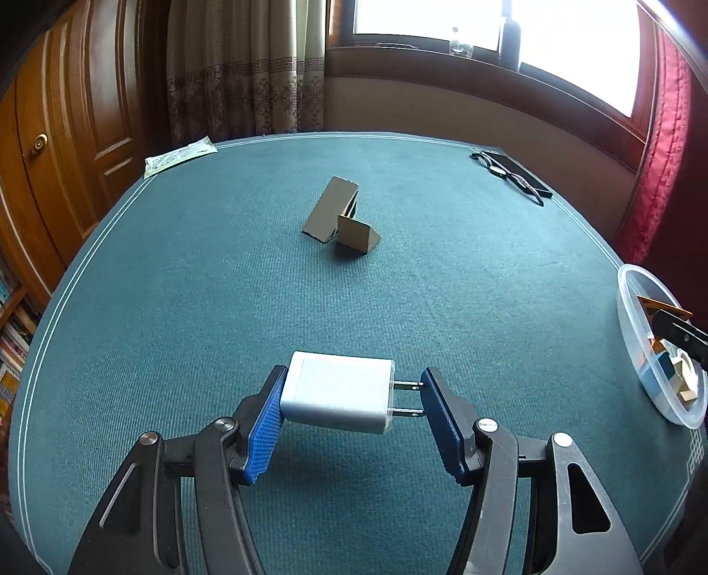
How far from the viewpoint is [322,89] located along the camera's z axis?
68.8 cm

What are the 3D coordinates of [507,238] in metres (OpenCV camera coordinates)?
(0.166, -0.065, 0.255)

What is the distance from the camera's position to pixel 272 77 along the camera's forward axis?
2.014 feet

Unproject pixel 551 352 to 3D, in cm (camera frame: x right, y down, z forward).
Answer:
(14.9, 4.0, 16.3)

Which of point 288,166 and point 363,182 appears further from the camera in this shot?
point 288,166

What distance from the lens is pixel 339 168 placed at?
336 mm

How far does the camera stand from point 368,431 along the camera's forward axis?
0.097 metres

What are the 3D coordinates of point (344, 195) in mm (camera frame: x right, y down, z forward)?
(-8, -88, 221)

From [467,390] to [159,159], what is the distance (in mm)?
603

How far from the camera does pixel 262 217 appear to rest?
0.249 m

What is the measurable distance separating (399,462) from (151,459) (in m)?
0.111

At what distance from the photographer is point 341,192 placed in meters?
0.222

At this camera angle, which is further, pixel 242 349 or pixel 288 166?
pixel 288 166

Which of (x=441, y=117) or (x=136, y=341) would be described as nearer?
(x=136, y=341)

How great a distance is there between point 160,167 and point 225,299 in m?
0.385

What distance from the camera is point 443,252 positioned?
228 mm

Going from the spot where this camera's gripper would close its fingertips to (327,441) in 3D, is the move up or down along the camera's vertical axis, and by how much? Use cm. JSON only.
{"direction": "down", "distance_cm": 3.7}

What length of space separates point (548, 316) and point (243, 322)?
0.778 ft

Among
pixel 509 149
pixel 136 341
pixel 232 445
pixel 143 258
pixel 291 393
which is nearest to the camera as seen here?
pixel 232 445

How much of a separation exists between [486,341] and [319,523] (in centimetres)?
15.1

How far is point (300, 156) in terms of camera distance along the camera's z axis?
365 mm

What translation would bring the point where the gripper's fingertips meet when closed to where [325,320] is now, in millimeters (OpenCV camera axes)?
(-18, -21, 43)

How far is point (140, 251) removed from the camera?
212mm

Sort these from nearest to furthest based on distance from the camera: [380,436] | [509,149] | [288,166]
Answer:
1. [380,436]
2. [288,166]
3. [509,149]

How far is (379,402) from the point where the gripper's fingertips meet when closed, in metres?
0.037

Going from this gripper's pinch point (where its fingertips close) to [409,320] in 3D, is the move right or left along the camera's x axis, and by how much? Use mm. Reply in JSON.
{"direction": "right", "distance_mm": 37}

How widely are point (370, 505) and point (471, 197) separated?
0.341m
